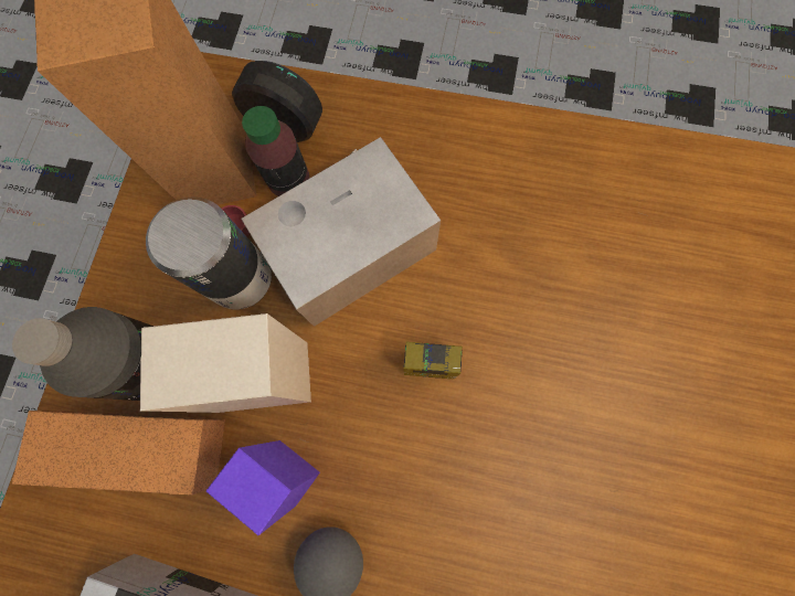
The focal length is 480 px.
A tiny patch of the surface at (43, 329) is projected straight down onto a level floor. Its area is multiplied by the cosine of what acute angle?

0 deg

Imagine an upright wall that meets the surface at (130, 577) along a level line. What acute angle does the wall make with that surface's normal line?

90 deg

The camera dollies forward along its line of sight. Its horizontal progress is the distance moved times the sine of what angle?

14 deg

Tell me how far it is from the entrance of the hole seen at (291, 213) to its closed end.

1.3 cm

